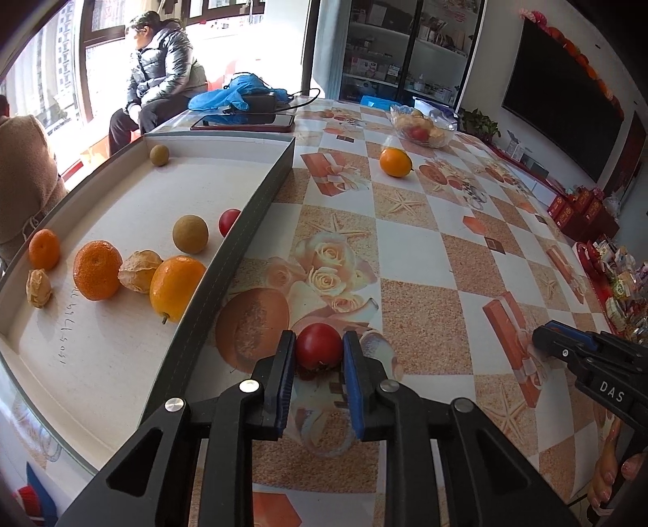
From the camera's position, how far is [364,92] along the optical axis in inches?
56.72

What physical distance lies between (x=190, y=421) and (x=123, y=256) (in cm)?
14.8

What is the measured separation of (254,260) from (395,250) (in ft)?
0.342

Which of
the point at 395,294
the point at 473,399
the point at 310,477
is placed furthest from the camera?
the point at 395,294

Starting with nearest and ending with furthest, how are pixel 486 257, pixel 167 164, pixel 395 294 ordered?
pixel 395 294 < pixel 486 257 < pixel 167 164

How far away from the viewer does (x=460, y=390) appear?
11.9 cm

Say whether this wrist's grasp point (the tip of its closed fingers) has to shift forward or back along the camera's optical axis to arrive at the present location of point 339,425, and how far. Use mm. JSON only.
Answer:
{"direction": "back", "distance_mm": 27}

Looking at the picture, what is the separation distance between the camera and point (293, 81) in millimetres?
1140

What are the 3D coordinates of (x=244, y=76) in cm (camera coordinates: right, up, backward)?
(-13.6, 37.2, -33.5)

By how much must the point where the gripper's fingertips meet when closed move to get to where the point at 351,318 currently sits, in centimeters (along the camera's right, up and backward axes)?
(2.0, 1.0, -1.2)

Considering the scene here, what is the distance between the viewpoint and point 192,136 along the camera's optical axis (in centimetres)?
22.6

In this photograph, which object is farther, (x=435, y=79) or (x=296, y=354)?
(x=435, y=79)

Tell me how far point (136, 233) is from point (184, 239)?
0.225 ft

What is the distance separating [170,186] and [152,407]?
0.210m

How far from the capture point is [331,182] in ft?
0.761

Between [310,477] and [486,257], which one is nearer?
[310,477]

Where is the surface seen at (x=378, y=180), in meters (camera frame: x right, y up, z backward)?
(0.065, 0.104, -0.250)

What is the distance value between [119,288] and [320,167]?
22.2cm

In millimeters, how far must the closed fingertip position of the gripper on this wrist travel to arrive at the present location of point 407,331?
55

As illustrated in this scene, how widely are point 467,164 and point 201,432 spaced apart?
492mm

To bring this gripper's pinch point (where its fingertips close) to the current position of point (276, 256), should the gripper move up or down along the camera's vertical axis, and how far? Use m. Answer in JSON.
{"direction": "up", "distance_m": 0.049}

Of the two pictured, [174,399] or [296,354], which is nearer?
[174,399]

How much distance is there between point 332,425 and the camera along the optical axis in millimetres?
103

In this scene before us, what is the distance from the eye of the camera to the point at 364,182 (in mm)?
242

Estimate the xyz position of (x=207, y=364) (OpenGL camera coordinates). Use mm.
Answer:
(-57, -46, -115)

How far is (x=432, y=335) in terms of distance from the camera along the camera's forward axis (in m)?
0.141

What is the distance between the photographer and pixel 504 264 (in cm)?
19.6
